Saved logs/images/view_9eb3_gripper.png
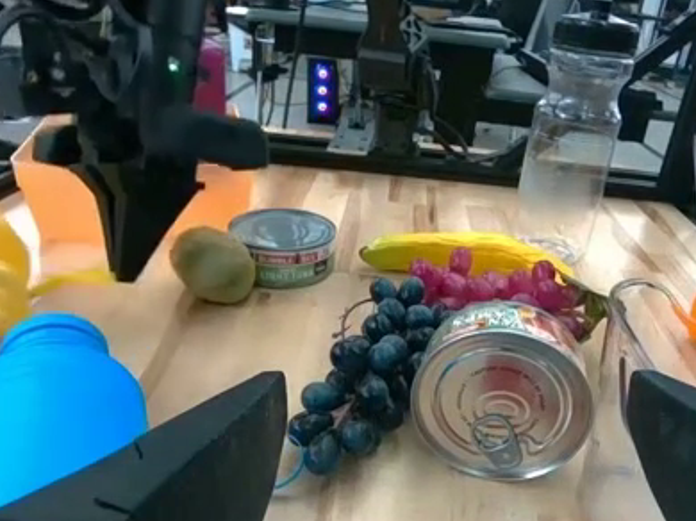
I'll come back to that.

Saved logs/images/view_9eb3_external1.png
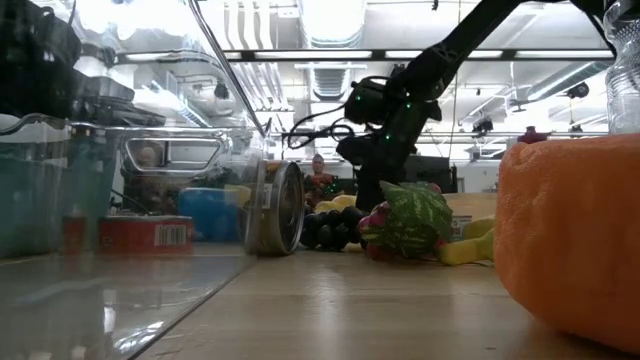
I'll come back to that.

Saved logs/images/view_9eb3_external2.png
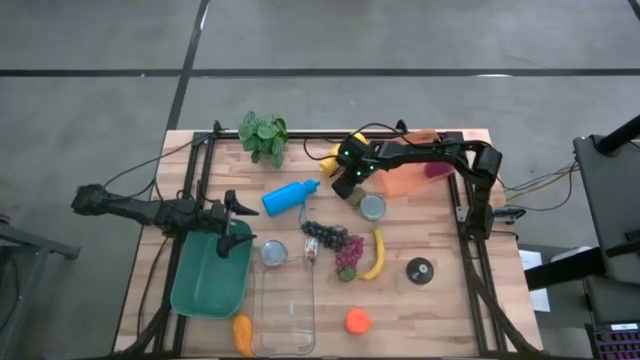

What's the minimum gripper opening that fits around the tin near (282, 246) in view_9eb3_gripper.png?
0.064 meters wide.
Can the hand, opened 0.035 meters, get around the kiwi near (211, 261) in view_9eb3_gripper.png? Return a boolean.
false
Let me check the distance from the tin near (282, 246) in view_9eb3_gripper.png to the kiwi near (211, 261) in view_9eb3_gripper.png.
Close to 0.056 meters.
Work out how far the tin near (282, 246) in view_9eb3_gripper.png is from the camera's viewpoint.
The depth is 0.426 meters.
